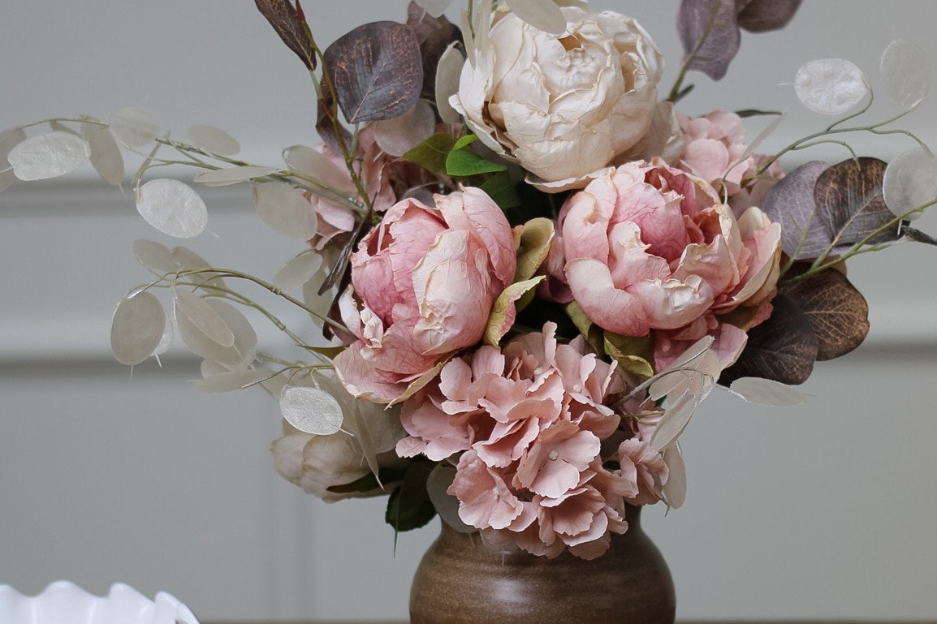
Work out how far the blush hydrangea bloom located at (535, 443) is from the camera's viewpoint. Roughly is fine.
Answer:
~1092 mm
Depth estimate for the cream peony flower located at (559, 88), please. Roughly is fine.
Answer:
~1123 mm
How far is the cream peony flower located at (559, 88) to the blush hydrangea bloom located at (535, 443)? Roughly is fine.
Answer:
~184 mm
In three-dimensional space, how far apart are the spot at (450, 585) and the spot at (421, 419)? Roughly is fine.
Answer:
~109 mm
